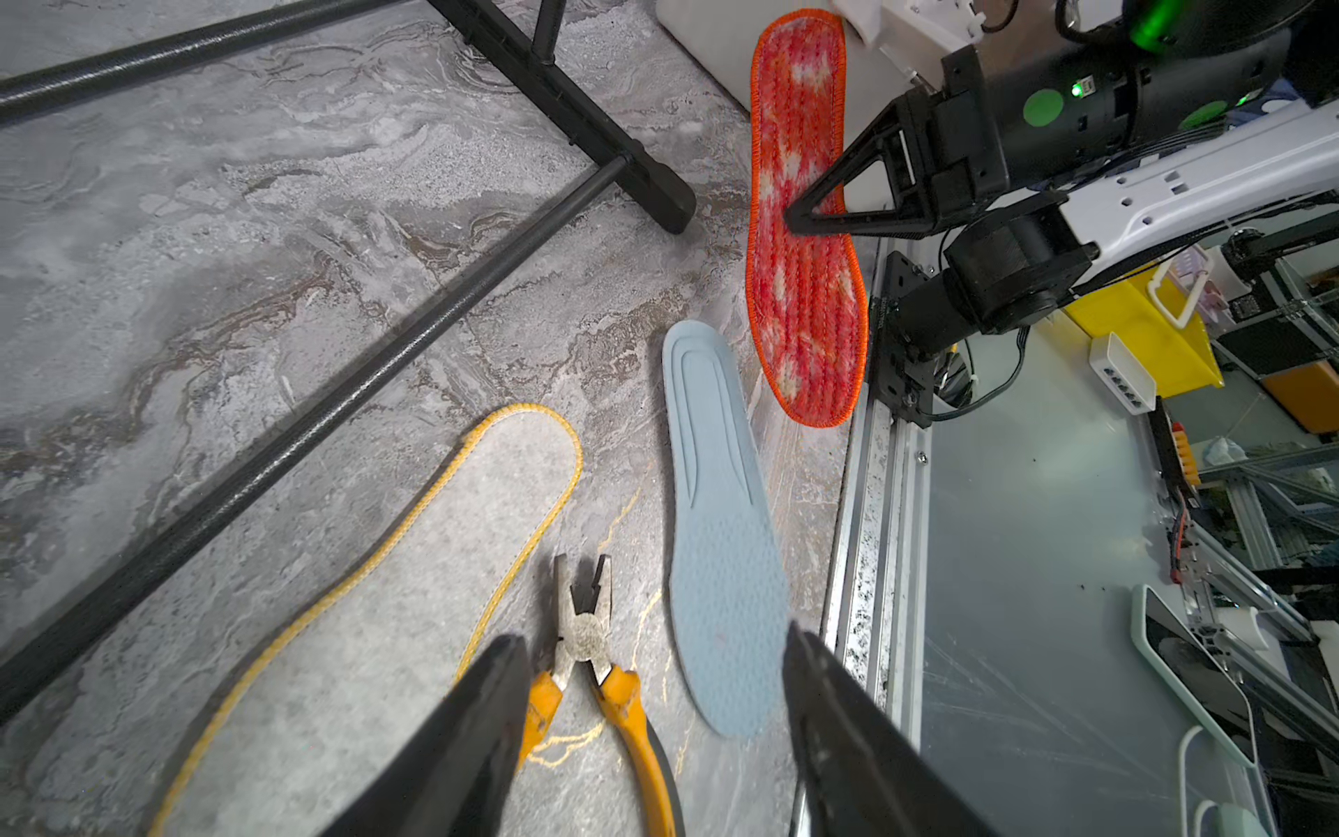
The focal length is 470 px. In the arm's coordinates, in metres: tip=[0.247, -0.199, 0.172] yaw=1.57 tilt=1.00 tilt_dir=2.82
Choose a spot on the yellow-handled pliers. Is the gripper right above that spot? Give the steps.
Yellow-handled pliers: pixel (582, 632)
Where the gripper would land: (512, 650)
Gap right in the picture ≈ 0.030 m
Gap up in the picture ≈ 0.007 m
Picture right, in the arm's axes = (cos(yaw), sin(yaw)) = (cos(1.57), sin(1.57)) = (0.001, 1.000)
Picture up, in the arm's axes = (-sin(yaw), cos(yaw)) = (-1.000, 0.001)
Move = gap right × picture right + gap up × picture up = 0.030 × (0.001, 1.000) + 0.007 × (-1.000, 0.001) = (-0.007, 0.030) m
New position = tip + move = (0.247, -0.199) + (-0.007, 0.030) = (0.240, -0.169) m
Distance to move = √((-0.007)² + 0.030²) = 0.031 m
Lined up (within 0.02 m)? 0.031 ≥ 0.02, so no
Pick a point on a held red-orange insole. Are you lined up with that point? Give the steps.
Held red-orange insole: pixel (805, 253)
Where the gripper would land: (512, 650)
Gap right in the picture ≈ 0.131 m
Gap up in the picture ≈ 0.201 m
Picture right, in the arm's axes = (cos(yaw), sin(yaw)) = (cos(1.57), sin(1.57)) = (0.001, 1.000)
Picture up, in the arm's axes = (-sin(yaw), cos(yaw)) = (-1.000, 0.001)
Move = gap right × picture right + gap up × picture up = 0.131 × (0.001, 1.000) + 0.201 × (-1.000, 0.001) = (-0.201, 0.131) m
New position = tip + move = (0.247, -0.199) + (-0.201, 0.131) = (0.046, -0.068) m
Distance to move = √((-0.201)² + 0.131²) = 0.240 m
Lined up (within 0.02 m)? 0.240 ≥ 0.02, so no
